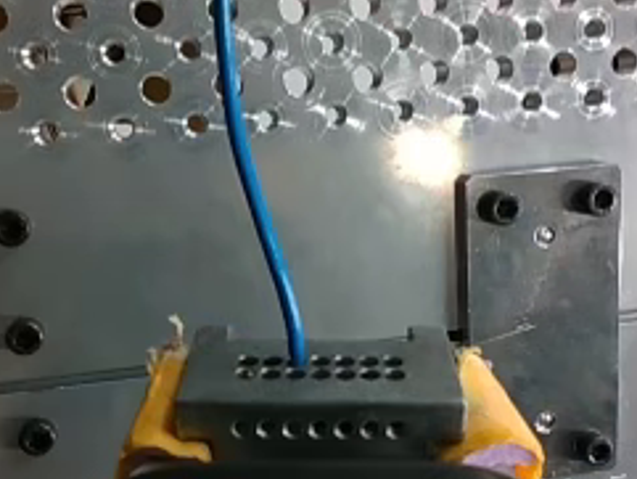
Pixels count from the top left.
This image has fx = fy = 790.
Is it the connector at 321,395 or the spot at 191,300 that's farther from the camera? Answer in JSON. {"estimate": "spot at 191,300"}
Is it the spot at 252,395 or the spot at 347,247 that's farther from the camera? Answer in JSON. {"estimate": "spot at 347,247"}
Is it the spot at 9,146 or the spot at 537,385 that's farther from the camera? Answer in JSON. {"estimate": "spot at 537,385"}
Let me know whether the spot at 598,1 is farther from the camera than 110 millimeters. Answer in JSON. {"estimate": true}
